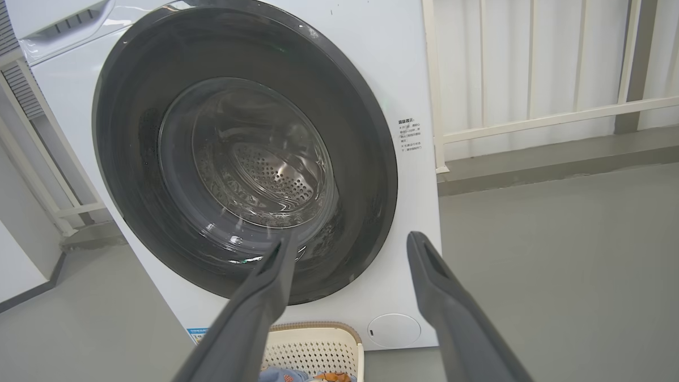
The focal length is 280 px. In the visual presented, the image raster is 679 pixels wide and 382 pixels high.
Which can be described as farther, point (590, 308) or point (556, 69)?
point (556, 69)

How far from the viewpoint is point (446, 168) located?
120.5cm

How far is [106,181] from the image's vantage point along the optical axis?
43.0cm

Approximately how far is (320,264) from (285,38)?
0.318 m

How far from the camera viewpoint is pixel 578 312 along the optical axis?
1.839 ft

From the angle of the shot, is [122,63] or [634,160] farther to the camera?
[634,160]

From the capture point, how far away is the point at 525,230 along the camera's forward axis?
848 millimetres

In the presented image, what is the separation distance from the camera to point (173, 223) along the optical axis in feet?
1.543

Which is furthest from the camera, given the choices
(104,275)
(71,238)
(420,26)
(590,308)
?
(71,238)

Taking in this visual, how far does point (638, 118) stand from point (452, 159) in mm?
775

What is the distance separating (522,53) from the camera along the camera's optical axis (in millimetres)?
1034

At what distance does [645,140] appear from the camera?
3.484 ft

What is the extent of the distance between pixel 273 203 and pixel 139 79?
10.19 inches

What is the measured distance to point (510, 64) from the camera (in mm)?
1056

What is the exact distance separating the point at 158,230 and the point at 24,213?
126.9 cm

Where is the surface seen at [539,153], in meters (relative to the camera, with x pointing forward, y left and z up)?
(1.202, -0.867, 0.164)

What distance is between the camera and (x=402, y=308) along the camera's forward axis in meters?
0.514

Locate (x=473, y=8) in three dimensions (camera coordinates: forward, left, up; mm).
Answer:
(996, -483, 661)

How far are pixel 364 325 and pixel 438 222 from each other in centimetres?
26.0

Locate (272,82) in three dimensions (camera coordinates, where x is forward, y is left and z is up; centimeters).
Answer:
(35.1, 8.4, 13.5)

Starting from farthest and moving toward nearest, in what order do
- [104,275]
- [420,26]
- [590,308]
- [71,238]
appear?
[71,238], [104,275], [590,308], [420,26]

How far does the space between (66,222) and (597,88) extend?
2.522 meters

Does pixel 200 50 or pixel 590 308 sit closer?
pixel 200 50
